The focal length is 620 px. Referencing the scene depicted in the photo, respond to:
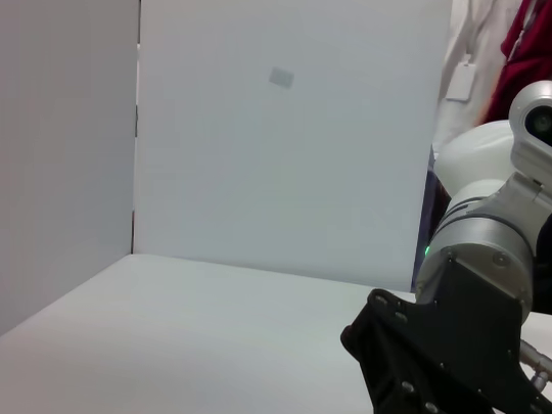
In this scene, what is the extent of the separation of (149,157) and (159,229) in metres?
0.105

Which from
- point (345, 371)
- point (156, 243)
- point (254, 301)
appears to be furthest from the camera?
point (156, 243)

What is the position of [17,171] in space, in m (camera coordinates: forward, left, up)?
(0.598, 0.249, 0.035)

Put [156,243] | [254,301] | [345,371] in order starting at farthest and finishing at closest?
[156,243] > [254,301] > [345,371]

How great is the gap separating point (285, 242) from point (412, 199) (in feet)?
0.595

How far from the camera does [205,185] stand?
34.59 inches

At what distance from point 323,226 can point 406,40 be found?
0.263m

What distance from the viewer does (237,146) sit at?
0.859 metres

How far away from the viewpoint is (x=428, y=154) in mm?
817

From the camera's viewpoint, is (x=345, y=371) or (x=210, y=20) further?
(x=210, y=20)

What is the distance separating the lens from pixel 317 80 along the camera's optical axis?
821mm

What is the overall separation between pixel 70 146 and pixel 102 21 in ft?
0.526

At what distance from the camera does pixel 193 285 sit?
2.628 ft

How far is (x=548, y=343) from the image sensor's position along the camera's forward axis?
0.722 meters

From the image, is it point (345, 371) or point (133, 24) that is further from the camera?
point (133, 24)

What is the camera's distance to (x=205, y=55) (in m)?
0.841

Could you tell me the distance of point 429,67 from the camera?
0.796m

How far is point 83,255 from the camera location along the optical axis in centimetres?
75.5

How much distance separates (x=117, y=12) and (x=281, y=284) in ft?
1.324

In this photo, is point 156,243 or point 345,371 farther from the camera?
point 156,243

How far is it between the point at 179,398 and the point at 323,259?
14.79 inches

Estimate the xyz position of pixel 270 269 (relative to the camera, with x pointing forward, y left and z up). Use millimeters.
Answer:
(884, 8, -89)

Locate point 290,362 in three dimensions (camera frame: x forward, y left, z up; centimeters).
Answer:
(61.5, -1.5, -15.4)
